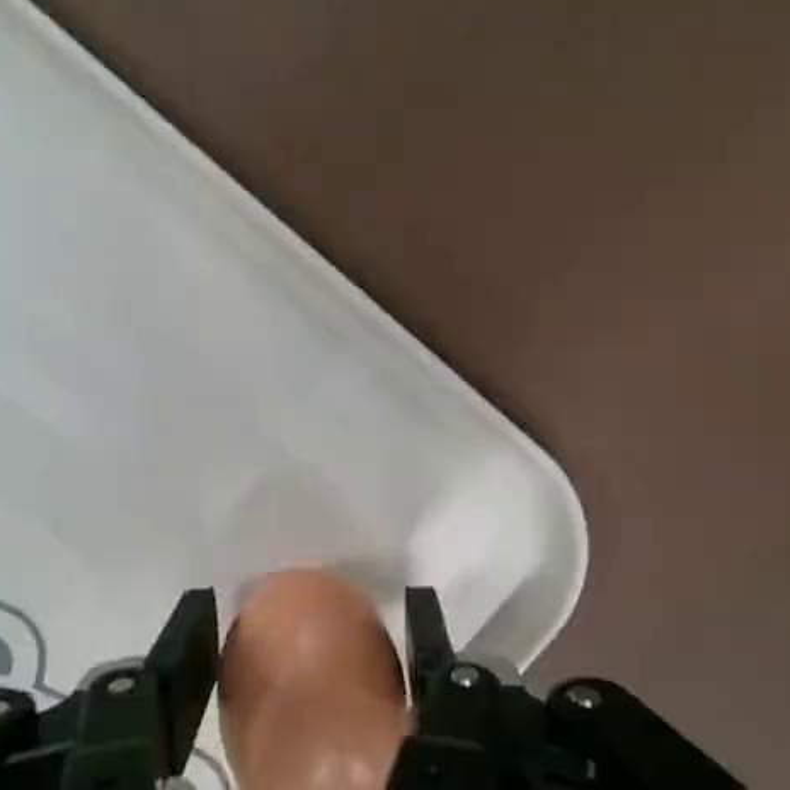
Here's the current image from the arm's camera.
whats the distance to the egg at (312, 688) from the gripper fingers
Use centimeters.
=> About 2.7 centimeters
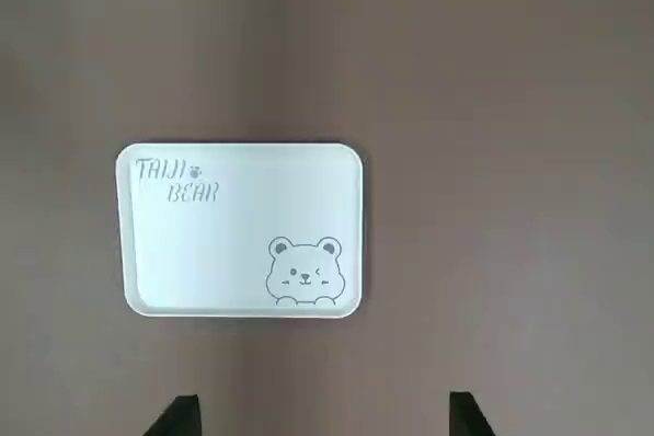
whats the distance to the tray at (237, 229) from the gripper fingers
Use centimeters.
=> About 42.0 centimeters
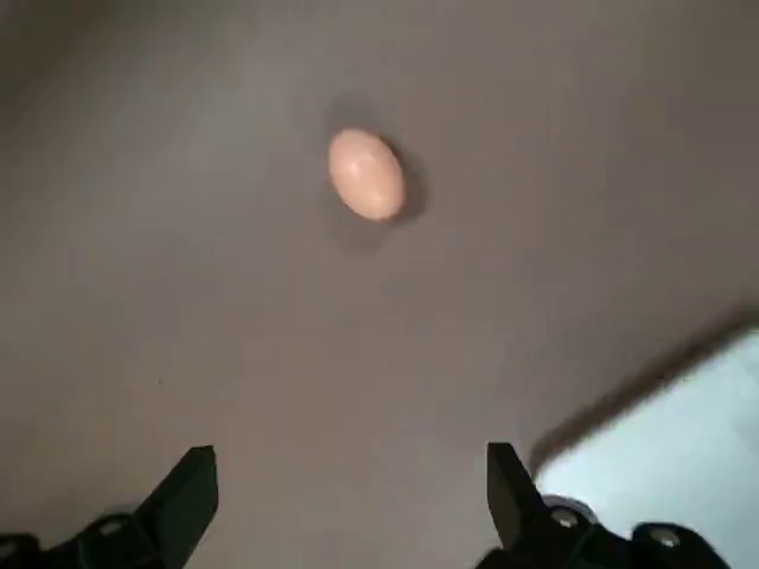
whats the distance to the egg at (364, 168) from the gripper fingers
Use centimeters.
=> About 16.7 centimeters
